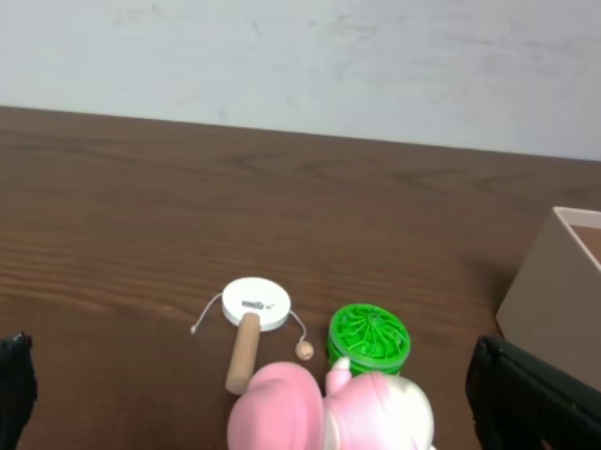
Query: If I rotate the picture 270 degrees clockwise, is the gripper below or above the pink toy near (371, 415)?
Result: below
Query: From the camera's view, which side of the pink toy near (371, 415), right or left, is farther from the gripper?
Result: right
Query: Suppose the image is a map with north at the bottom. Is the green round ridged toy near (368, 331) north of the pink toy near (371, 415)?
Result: no
